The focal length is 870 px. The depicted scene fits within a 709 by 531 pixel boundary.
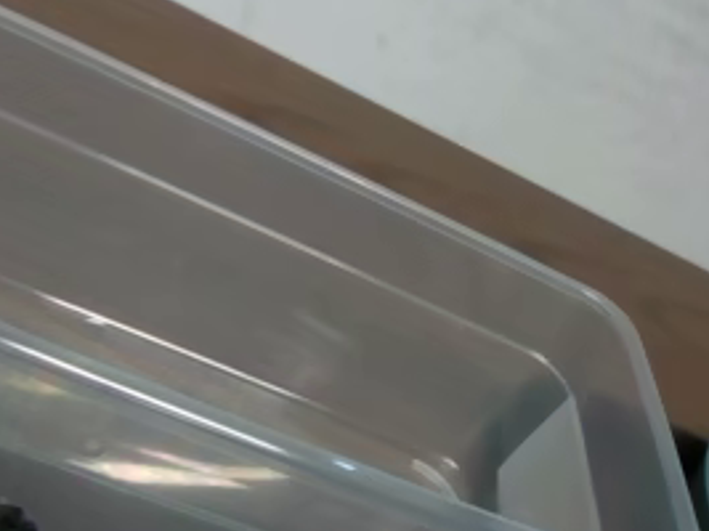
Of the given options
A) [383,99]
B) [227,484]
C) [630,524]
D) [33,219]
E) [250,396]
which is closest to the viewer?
[227,484]

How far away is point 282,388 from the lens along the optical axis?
1.136ft

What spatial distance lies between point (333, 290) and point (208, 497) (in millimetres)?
128

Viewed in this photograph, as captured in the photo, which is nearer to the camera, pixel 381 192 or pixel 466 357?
pixel 381 192

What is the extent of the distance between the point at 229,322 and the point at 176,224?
0.046 meters

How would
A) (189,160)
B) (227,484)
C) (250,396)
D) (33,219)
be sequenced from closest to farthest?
(227,484) → (189,160) → (33,219) → (250,396)

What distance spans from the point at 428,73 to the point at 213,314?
0.319 metres

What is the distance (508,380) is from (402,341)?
0.145ft

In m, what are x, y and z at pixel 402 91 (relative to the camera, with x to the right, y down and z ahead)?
(0.034, -0.122, 0.603)

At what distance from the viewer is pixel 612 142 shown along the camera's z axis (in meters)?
0.607

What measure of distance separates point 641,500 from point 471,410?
0.100 metres

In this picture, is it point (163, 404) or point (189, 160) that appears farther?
point (189, 160)

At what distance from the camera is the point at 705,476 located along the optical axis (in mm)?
360

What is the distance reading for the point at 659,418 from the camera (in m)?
0.269

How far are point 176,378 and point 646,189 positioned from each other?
0.421m

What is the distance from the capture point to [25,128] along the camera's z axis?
0.296 meters

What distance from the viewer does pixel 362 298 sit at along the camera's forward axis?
1.060 ft

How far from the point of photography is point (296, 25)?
58.5 cm

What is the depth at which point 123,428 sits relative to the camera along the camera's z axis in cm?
19.5

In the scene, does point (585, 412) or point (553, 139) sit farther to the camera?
point (553, 139)

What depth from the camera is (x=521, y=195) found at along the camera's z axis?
60.3 cm

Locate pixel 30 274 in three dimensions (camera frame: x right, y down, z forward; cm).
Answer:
(-11.9, 0.3, 32.8)

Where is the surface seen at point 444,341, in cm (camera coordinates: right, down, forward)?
(3.5, 2.9, 33.0)
